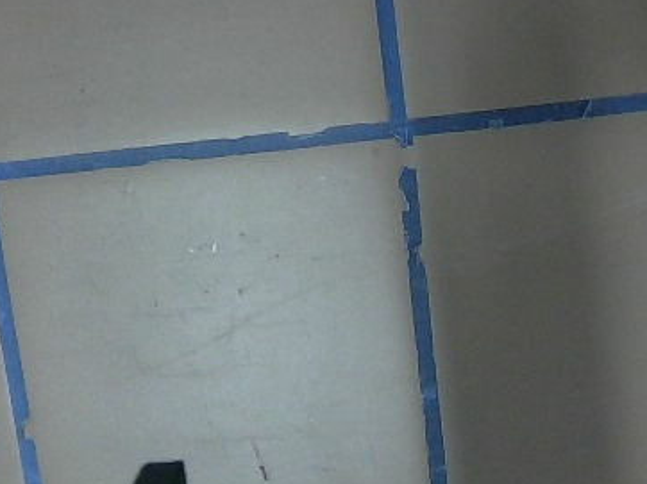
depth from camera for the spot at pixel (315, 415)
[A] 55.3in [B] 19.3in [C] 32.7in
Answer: [B]
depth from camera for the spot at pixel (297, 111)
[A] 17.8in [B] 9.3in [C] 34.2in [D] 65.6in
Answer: [A]
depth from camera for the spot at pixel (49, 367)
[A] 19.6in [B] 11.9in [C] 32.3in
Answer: [A]
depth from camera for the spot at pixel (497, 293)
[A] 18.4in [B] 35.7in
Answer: [A]
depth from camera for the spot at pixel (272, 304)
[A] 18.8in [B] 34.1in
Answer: [A]
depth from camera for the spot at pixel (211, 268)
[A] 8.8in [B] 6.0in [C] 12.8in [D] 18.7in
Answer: [D]
